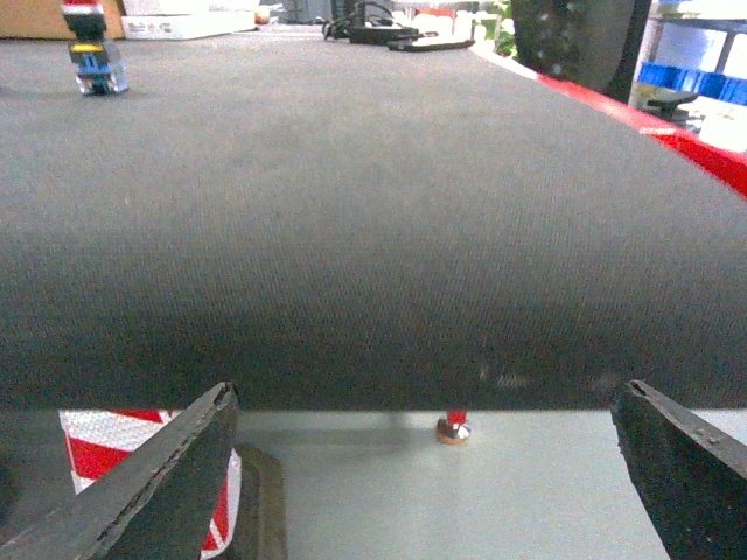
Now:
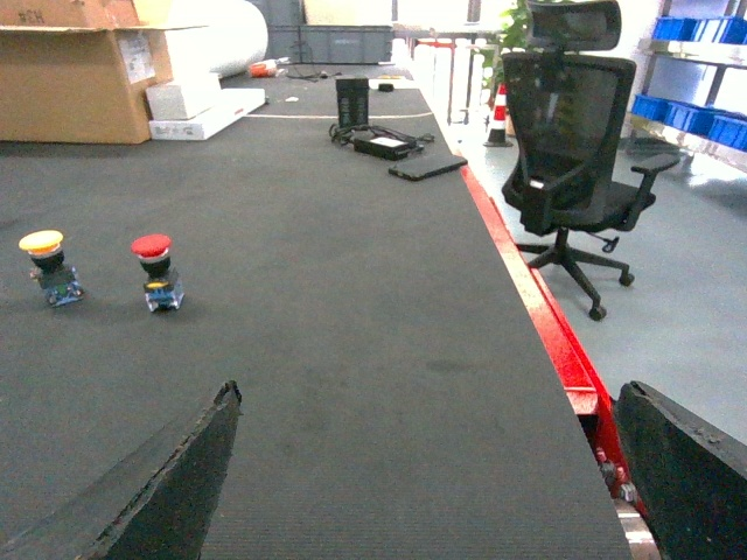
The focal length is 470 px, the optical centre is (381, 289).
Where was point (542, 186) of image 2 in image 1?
hidden
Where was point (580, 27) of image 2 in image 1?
out of view
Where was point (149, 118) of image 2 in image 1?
[122, 13]
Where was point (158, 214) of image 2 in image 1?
hidden
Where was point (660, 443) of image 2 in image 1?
on the gripper
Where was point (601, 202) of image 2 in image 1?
hidden
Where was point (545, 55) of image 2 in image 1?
out of view
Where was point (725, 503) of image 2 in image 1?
on the gripper
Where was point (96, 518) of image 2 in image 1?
on the gripper
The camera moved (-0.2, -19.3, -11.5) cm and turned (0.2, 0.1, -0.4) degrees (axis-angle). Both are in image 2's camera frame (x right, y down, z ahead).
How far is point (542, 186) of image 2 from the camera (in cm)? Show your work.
Match in image 1: hidden, so can't triangulate
Depth ≈ 174.9 cm
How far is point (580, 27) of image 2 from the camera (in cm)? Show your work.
Match in image 1: out of view, so can't triangulate
Depth ≈ 144.6 cm
